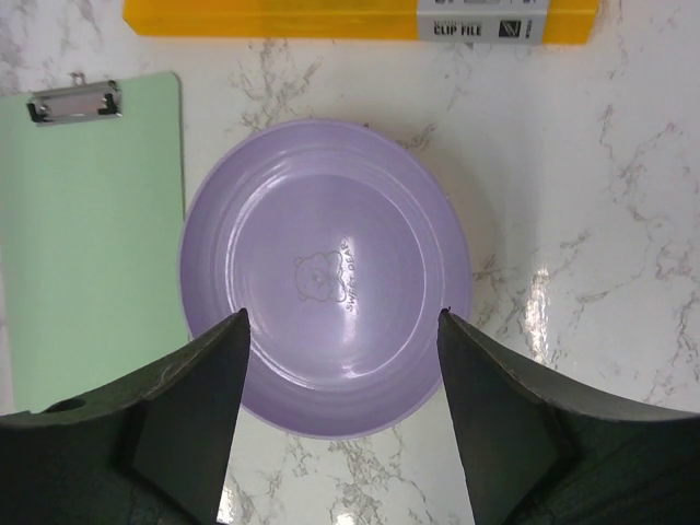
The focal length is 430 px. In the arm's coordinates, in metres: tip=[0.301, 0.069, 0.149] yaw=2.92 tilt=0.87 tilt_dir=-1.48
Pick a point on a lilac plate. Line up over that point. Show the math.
Lilac plate: at (319, 230)
Where the gripper would land: (415, 285)
Error right in the picture ~ -0.062 m
Error up in the picture ~ 0.036 m
Picture right, in the arm's axes = (cos(yaw), sin(yaw)) = (cos(2.92), sin(2.92)) = (-0.976, 0.220)
Picture up, in the arm's axes = (-sin(yaw), cos(yaw)) = (-0.220, -0.976)
Move = error right * picture right + error up * picture up = -0.062 * (-0.976, 0.220) + 0.036 * (-0.220, -0.976) = (0.053, -0.049) m
Goal = tip + move = (0.301, 0.069) + (0.053, -0.049) = (0.354, 0.020) m
Distance to move = sqrt(0.053**2 + (-0.049)**2) = 0.072 m
Lined up already (within 0.02 m)? 0.072 >= 0.02, so no
